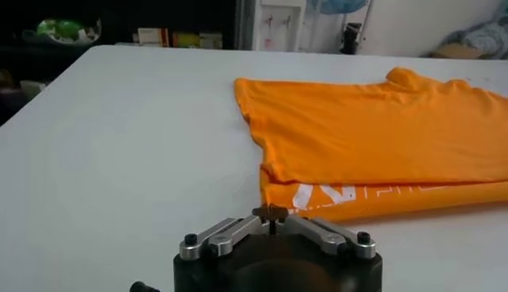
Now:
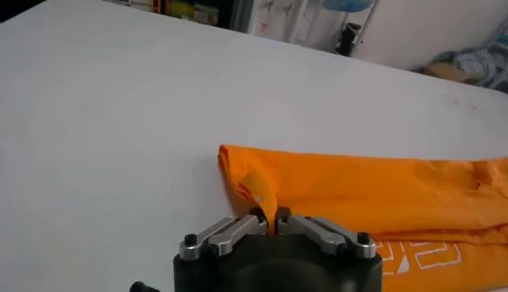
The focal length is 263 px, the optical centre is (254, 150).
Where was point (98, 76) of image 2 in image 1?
[138, 107]
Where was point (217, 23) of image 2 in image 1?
[222, 46]
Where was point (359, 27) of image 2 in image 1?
[359, 25]
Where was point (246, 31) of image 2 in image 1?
[251, 48]
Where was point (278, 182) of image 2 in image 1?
[309, 172]
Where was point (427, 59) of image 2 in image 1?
[434, 43]
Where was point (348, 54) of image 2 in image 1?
[353, 52]
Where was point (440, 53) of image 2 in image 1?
[447, 35]
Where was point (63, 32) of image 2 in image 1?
[101, 76]
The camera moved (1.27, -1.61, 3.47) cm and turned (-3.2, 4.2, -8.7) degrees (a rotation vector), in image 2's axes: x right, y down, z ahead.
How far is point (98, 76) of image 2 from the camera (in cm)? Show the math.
In image 1: (138, 107)
Lens distortion: small
Corrected for the turn = (138, 107) rotated by (3.2, -4.2, 8.7) degrees = (122, 71)
Shift in x = 122 - 98 = 24 px
Pixels from centre = 122 - 254 = -132 px
Depth = (focal length * move right - pixels from centre * move ahead) / shift = (263 * 1.27 - (-132) * 3.47) / 24 = (334.01 - (-458.04)) / 24 = 792.05 / 24 = 33.0 cm
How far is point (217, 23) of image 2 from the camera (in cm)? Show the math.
In image 1: (222, 46)
Lens distortion: small
Corrected for the turn = (222, 46) rotated by (3.2, -4.2, 8.7) degrees = (219, 22)
Shift in x = 219 - 217 = 2 px, too small to triangulate
Depth: about 165.9 cm
